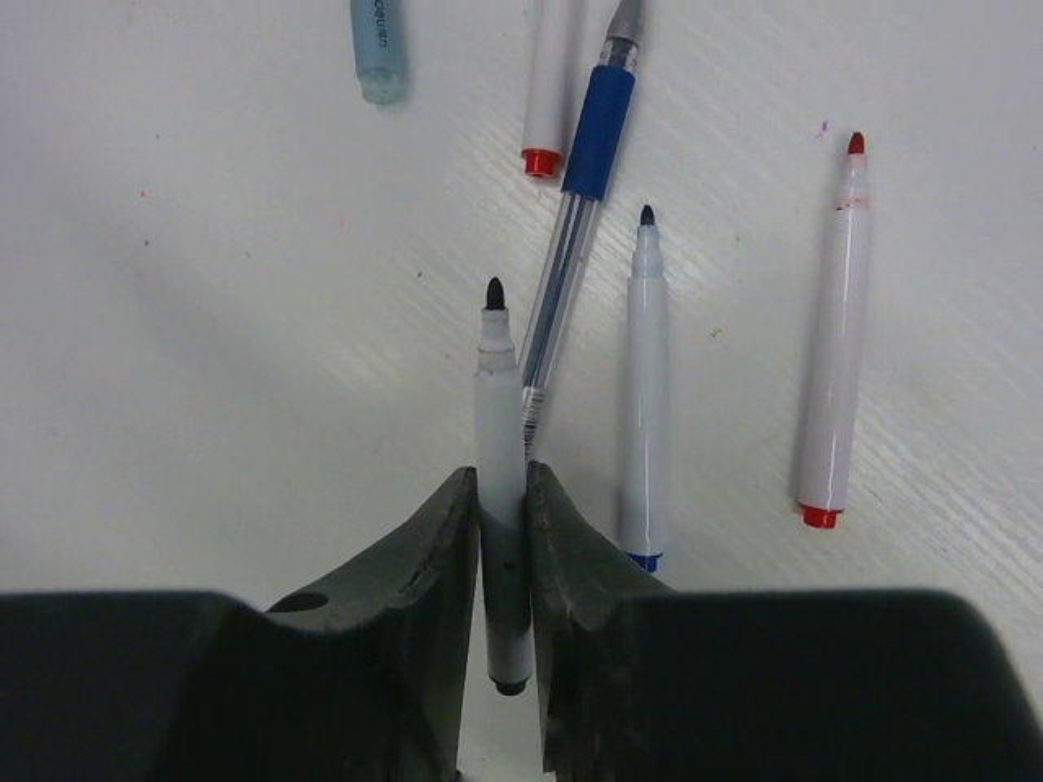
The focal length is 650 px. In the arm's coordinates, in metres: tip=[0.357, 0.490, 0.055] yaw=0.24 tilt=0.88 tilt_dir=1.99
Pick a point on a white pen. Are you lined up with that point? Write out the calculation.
White pen: pixel (497, 378)
Spot straight below the gripper: (520, 468)
Offset right in the image ≈ 0.008 m (measured in the arm's xy plane; from this camera angle, the point appears left of the landing spot)
Offset up in the image ≈ 0.023 m
Image right, in the arm's axes = (cos(yaw), sin(yaw)) = (cos(0.24), sin(0.24)) = (0.971, 0.238)
Image up, in the arm's axes = (-sin(yaw), cos(yaw)) = (-0.238, 0.971)
Move = offset right × image right + offset up × image up = 0.008 × (0.971, 0.238) + 0.023 × (-0.238, 0.971) = (0.002, 0.024) m
Target = tip + move = (0.357, 0.490) + (0.002, 0.024) = (0.359, 0.514) m
Distance to move = √(0.002² + 0.024²) = 0.024 m
Lined up (within 0.02 m)? 0.024 ≥ 0.02, so no
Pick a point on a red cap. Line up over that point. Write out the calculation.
Red cap: pixel (541, 162)
Spot straight below the gripper: (520, 468)
Offset right in the image ≈ 0.009 m
Offset up in the image ≈ 0.075 m
Image right, in the arm's axes = (cos(yaw), sin(yaw)) = (cos(0.24), sin(0.24)) = (0.971, 0.238)
Image up, in the arm's axes = (-sin(yaw), cos(yaw)) = (-0.238, 0.971)
Move = offset right × image right + offset up × image up = 0.009 × (0.971, 0.238) + 0.075 × (-0.238, 0.971) = (-0.009, 0.075) m
Target = tip + move = (0.357, 0.490) + (-0.009, 0.075) = (0.348, 0.565) m
Distance to move = √((-0.009)² + 0.075²) = 0.076 m
Lined up before the move (within 0.02 m)? 0.076 ≥ 0.02, so no
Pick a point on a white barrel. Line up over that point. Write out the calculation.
White barrel: pixel (844, 269)
Spot straight below the gripper: (520, 468)
Offset right in the image ≈ 0.076 m
Offset up in the image ≈ 0.046 m
Image right, in the arm's axes = (cos(yaw), sin(yaw)) = (cos(0.24), sin(0.24)) = (0.971, 0.238)
Image up, in the arm's axes = (-sin(yaw), cos(yaw)) = (-0.238, 0.971)
Move = offset right × image right + offset up × image up = 0.076 × (0.971, 0.238) + 0.046 × (-0.238, 0.971) = (0.063, 0.063) m
Target = tip + move = (0.357, 0.490) + (0.063, 0.063) = (0.420, 0.553) m
Distance to move = √(0.063² + 0.063²) = 0.089 m
Lined up before the move (within 0.02 m)? 0.089 ≥ 0.02, so no
